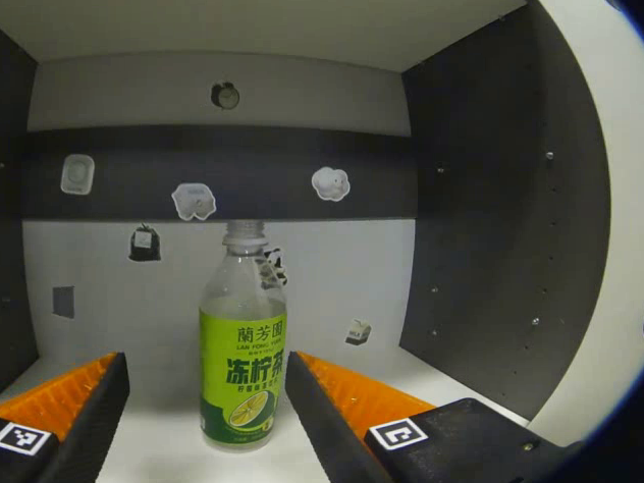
Measured from the camera, the spot at pixel (239, 247) is 20.7cm away.
The Euclidean distance from the spot at pixel (344, 10) to the spot at pixel (339, 180) measures 21.9cm.
The segment joining the spot at pixel (287, 151) and the spot at pixel (239, 247) has a length of 19.1cm.
The spot at pixel (339, 180) appears at a camera distance of 38.5cm.
In camera coordinates, the spot at pixel (314, 432) has a depth of 11.7cm.
The spot at pixel (287, 151) lies at roughly 35.5cm from the camera.
Of the spot at pixel (255, 433) and the spot at pixel (269, 227), the more distant from the viewpoint is the spot at pixel (269, 227).
The range from the camera to the spot at pixel (344, 10) is 24.9cm.
